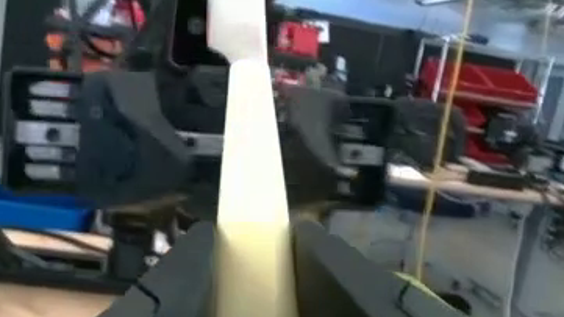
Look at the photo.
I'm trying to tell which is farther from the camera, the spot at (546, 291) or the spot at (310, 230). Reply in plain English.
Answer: Of the spot at (546, 291) and the spot at (310, 230), the one with the larger depth is the spot at (546, 291).
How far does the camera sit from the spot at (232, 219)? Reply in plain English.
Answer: Relative to the camera, the spot at (232, 219) sits at a depth of 98 millimetres.
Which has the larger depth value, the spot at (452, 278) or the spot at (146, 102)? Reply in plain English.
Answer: Seen from the camera, of the spot at (452, 278) and the spot at (146, 102) the further one is the spot at (452, 278).
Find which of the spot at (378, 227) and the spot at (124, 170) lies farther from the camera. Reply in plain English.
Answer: For the spot at (378, 227) versus the spot at (124, 170), the deeper object is the spot at (378, 227).
